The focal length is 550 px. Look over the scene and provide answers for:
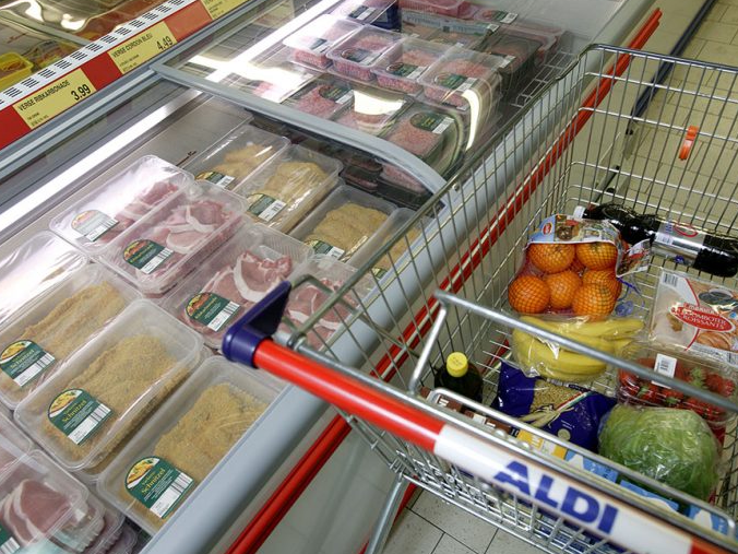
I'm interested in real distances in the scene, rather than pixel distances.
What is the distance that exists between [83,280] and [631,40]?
2.21 metres

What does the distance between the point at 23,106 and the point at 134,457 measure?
1038mm

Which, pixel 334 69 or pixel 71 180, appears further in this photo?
pixel 334 69

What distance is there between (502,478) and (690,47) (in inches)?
175

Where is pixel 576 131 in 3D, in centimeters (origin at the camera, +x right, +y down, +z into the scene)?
(65, -45, 173)

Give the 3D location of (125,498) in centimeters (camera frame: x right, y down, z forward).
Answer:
(-55, 50, 124)

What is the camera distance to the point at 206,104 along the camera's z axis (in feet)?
6.56

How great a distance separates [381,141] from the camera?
1656 millimetres

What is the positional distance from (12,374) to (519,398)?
50.4 inches

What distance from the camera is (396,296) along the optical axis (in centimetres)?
130

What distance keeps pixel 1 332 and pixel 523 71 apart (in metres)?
1.91

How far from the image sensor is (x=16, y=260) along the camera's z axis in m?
1.61

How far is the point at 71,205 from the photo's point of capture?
174cm

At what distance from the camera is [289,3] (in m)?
2.25

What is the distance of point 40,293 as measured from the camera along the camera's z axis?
1.57m

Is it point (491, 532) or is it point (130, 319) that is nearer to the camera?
point (130, 319)

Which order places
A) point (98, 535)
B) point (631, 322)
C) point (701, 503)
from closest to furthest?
point (701, 503) < point (98, 535) < point (631, 322)

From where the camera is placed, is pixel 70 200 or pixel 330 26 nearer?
pixel 70 200

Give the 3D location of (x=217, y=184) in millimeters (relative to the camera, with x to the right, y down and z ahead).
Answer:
(-520, -319, 1896)

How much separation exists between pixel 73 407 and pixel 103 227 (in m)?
0.62

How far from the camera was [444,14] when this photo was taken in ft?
7.62

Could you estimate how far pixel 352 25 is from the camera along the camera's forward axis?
2.26 meters

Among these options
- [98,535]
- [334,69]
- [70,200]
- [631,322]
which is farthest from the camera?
[334,69]
